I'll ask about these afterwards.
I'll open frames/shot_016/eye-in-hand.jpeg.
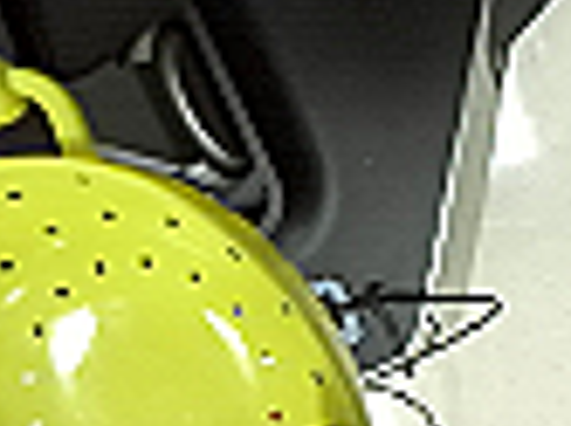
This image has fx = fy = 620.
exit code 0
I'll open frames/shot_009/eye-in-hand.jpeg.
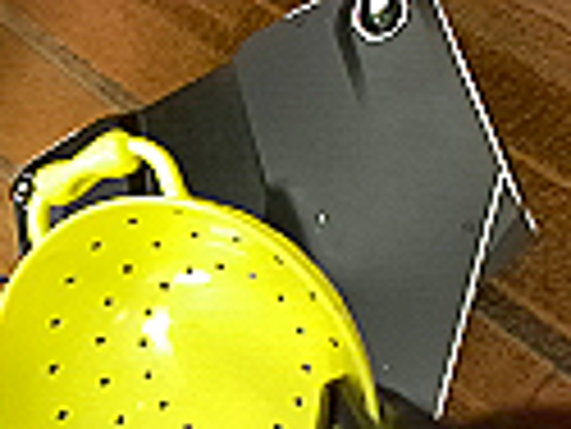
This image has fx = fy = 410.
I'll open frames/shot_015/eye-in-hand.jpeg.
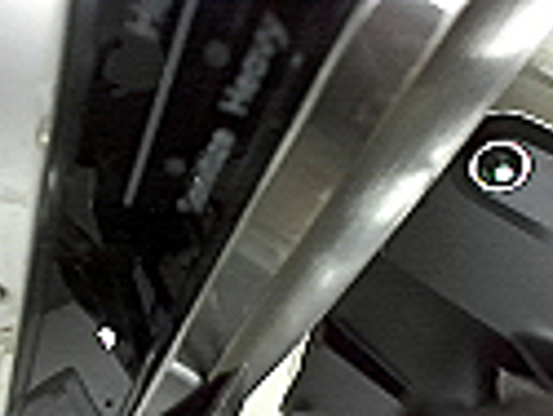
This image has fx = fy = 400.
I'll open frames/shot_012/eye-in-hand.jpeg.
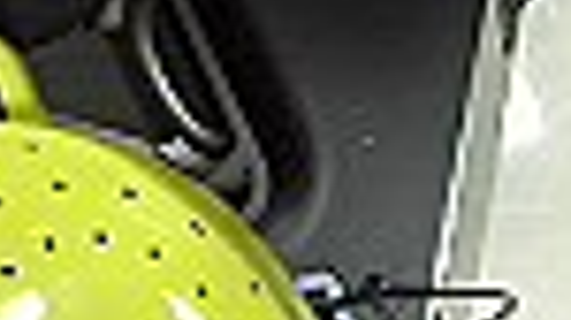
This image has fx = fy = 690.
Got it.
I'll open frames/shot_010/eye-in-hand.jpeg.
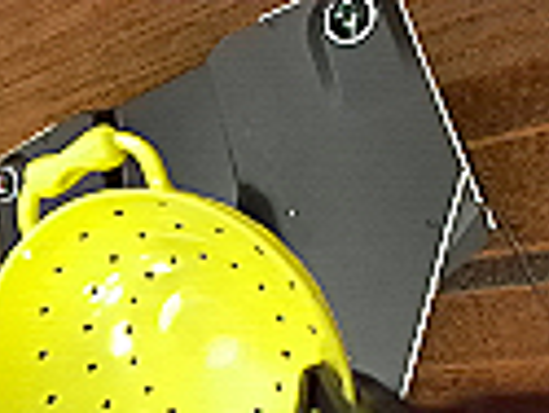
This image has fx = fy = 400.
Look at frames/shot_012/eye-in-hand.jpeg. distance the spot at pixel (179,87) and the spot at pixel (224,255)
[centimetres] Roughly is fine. Roughly 25 cm.
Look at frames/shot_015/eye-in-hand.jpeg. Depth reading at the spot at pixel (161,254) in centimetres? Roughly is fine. Roughly 14 cm.
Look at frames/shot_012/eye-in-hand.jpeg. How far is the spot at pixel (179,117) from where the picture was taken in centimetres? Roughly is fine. Roughly 39 cm.
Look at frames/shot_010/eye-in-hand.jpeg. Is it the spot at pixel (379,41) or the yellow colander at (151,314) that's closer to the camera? The yellow colander at (151,314).
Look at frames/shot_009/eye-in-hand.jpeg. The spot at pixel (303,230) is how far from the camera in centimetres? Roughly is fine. Roughly 45 cm.
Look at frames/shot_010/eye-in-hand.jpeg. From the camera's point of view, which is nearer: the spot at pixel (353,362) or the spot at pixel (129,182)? The spot at pixel (353,362).
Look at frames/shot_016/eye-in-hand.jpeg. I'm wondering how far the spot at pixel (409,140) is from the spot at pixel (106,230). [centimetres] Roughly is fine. Roughly 30 cm.
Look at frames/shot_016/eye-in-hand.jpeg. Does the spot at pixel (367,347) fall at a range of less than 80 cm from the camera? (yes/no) Yes.
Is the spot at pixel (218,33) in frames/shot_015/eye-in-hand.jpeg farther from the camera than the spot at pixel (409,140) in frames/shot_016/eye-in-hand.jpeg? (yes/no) No.
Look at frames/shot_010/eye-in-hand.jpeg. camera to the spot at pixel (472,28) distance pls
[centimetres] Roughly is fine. Roughly 62 cm.
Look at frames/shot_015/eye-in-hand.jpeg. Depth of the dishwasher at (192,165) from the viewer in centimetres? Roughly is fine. Roughly 12 cm.
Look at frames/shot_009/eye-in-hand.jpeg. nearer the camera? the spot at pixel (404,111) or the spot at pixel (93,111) The spot at pixel (404,111).
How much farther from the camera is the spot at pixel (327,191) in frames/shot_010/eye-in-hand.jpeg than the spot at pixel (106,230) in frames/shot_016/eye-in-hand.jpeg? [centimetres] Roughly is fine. 27 cm.
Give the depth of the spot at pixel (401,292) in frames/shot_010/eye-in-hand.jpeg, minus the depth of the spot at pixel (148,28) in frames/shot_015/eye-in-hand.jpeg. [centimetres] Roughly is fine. 28 cm.
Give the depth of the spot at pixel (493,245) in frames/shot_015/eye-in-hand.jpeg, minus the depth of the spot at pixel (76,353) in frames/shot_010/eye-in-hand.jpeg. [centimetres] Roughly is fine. 28 cm.
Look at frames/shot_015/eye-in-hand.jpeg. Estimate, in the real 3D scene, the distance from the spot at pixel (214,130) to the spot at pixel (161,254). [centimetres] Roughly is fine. Roughly 5 cm.
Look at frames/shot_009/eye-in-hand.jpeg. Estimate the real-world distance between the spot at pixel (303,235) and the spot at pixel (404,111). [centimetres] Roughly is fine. Roughly 16 cm.
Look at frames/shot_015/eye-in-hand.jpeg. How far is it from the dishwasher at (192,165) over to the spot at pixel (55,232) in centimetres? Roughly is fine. Roughly 5 cm.
